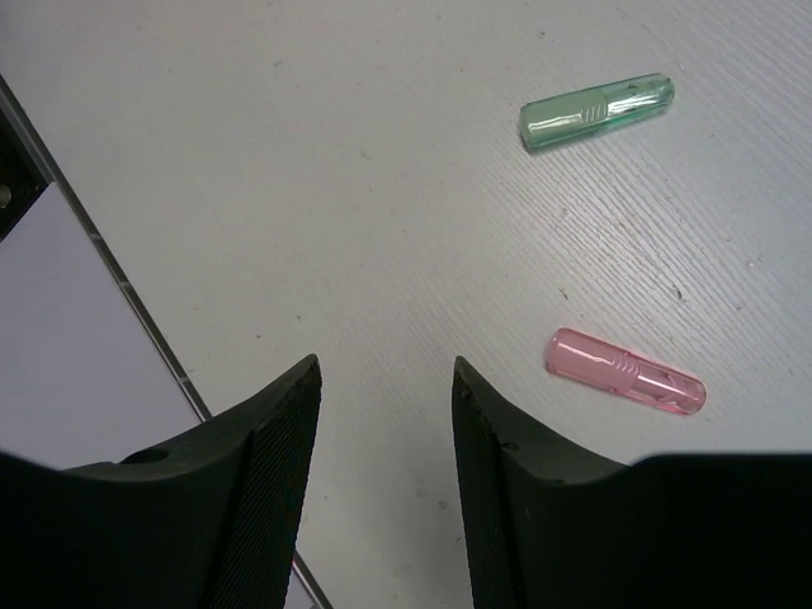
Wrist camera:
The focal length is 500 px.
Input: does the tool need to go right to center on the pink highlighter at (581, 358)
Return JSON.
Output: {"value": true}
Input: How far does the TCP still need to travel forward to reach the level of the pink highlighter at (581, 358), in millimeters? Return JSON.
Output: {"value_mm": 76}
